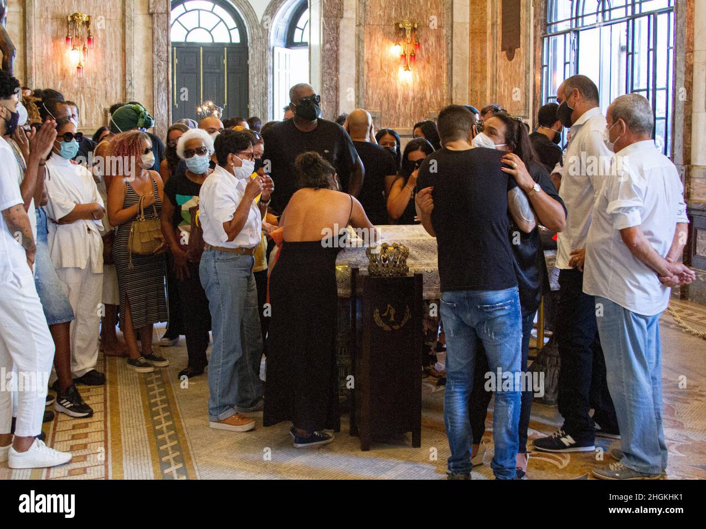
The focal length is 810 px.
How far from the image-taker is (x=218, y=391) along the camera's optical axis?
15.9ft

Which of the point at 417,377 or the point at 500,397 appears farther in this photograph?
the point at 417,377

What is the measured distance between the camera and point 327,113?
12905 mm

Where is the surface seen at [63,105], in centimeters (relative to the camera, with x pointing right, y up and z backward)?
(-220, 121, -612)

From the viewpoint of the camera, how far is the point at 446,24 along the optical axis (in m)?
13.1

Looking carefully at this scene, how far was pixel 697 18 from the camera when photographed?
857cm

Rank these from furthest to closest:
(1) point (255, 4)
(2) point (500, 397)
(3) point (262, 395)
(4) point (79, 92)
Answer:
(1) point (255, 4) → (4) point (79, 92) → (3) point (262, 395) → (2) point (500, 397)

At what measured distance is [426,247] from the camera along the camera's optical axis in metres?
4.98

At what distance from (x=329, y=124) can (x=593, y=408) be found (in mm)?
2694

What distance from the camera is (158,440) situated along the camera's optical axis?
15.3 ft

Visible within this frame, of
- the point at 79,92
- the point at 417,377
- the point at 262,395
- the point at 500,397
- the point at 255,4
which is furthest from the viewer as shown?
the point at 255,4

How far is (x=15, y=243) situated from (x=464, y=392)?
2.34 meters

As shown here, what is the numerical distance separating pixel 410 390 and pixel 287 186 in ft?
6.78

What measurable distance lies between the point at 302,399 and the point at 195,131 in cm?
218

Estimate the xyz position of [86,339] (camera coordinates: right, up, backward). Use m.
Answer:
(-1.88, -0.53, -5.69)

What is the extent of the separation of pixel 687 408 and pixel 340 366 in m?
2.25

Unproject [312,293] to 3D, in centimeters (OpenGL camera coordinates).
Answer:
(-22, -16, -443)

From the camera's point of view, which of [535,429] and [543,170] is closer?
[543,170]

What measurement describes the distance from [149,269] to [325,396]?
2.19 metres

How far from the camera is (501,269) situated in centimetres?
361

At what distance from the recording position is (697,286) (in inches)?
337

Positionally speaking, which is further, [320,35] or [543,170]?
[320,35]

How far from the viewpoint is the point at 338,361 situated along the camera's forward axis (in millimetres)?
4988
